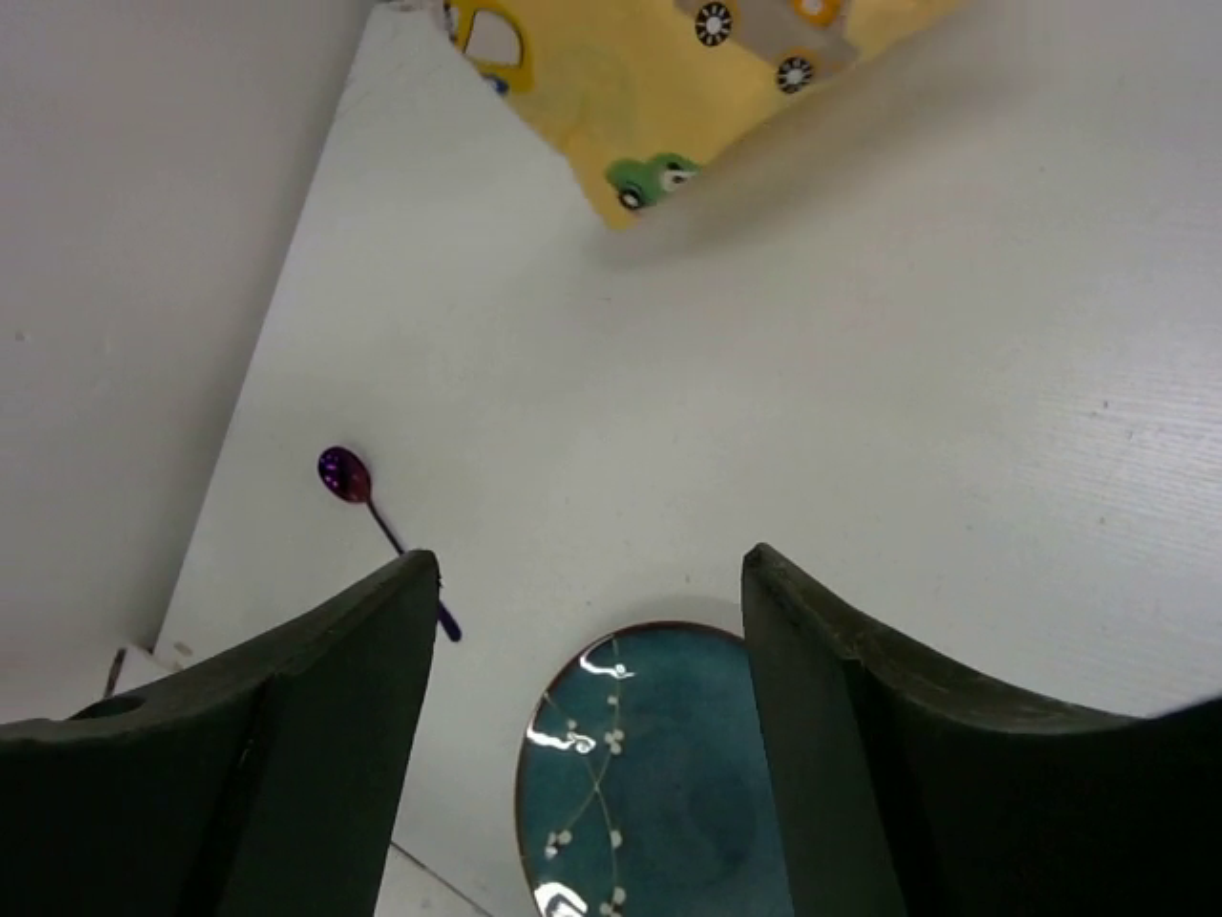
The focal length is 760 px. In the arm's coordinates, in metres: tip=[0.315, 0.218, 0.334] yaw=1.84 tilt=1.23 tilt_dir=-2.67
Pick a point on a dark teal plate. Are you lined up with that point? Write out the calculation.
Dark teal plate: pixel (646, 816)
Going straight down, the gripper lands at: (895, 645)
Offset right in the image ≈ -0.148 m
Offset up in the image ≈ -0.091 m
Image right, in the arm's axes = (cos(yaw), sin(yaw)) = (cos(1.84), sin(1.84)) = (-0.266, 0.964)
Image up, in the arm's axes = (-sin(yaw), cos(yaw)) = (-0.964, -0.266)
Move = offset right × image right + offset up × image up = -0.148 × (-0.266, 0.964) + (-0.091) × (-0.964, -0.266) = (0.127, -0.118) m
Goal = tip + move = (0.315, 0.218) + (0.127, -0.118) = (0.442, 0.100) m
Length of the move = √(0.127² + (-0.118)²) = 0.173 m
Lined up (within 0.02 m)? 0.173 ≥ 0.02, so no
